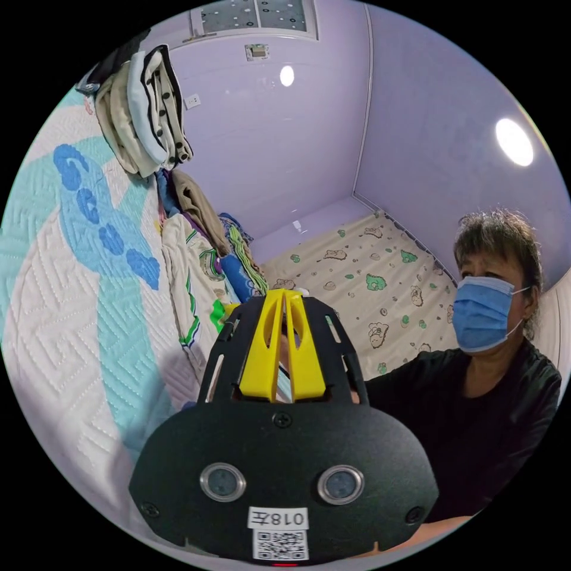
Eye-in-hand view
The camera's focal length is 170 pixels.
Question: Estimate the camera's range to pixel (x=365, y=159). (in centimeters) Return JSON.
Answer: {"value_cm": 202.4}

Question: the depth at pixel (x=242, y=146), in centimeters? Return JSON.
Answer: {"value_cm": 125.6}

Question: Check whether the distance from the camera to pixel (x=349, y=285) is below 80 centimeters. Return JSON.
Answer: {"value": false}

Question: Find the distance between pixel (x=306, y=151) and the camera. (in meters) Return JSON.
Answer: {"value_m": 1.649}

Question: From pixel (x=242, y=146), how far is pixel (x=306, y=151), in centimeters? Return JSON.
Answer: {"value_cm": 83.3}

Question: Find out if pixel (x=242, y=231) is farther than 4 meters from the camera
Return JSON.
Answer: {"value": false}

